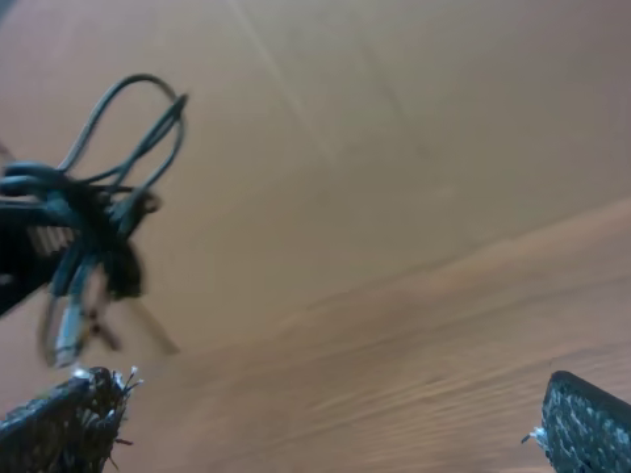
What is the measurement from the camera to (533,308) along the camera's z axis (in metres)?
0.482

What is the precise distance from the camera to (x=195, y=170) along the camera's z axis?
79.3 cm

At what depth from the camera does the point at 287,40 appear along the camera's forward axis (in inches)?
23.87

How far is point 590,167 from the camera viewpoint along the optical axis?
21.33 inches

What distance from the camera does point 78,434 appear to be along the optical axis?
7.9 centimetres

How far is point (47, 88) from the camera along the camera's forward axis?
82.9cm

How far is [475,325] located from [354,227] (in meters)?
0.275

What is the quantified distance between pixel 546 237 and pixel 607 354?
23.7cm

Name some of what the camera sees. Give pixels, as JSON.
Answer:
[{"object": "cables", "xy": [93, 197]}, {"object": "plug", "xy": [63, 348]}]

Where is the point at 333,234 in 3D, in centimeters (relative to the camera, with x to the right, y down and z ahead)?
(3.2, -0.4, 75.2)

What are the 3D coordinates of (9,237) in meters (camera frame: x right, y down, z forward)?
(-0.166, 0.000, 0.240)

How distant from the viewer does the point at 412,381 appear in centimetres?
50.8

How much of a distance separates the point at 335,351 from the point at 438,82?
423mm

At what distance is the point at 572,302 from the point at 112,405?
0.486m

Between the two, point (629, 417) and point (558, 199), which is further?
point (558, 199)

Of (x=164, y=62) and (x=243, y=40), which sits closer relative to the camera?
(x=243, y=40)

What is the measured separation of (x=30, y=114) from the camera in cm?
88.4
